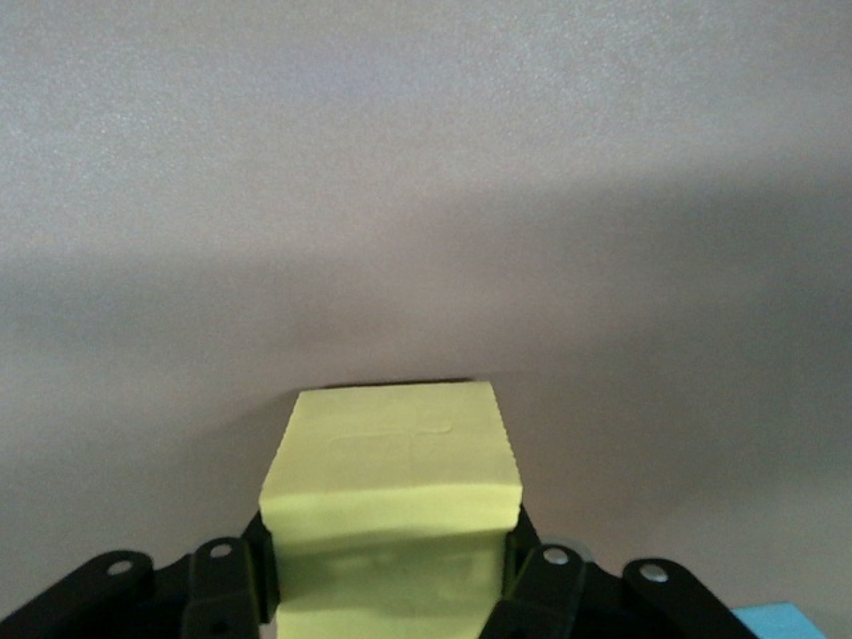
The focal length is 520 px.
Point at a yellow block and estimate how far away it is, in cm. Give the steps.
Pixel: (392, 491)
Edges: (261, 510), (518, 510)
Span in the image = 518 - 261 = 257 px
True span: about 6.3 cm
Depth = focal length * true span / span in the image = 520 * 6.3 / 257 = 12.7 cm
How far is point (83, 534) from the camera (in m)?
0.188
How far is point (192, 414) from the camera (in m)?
0.179
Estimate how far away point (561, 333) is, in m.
0.181
